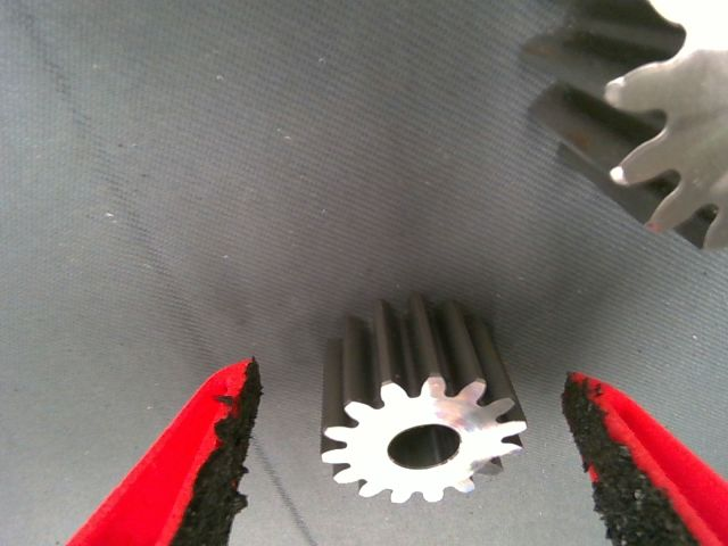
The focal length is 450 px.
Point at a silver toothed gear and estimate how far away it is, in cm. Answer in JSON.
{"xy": [423, 414], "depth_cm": 8.1}
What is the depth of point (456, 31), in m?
0.072
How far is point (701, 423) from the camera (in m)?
0.140
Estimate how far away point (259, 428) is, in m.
0.127
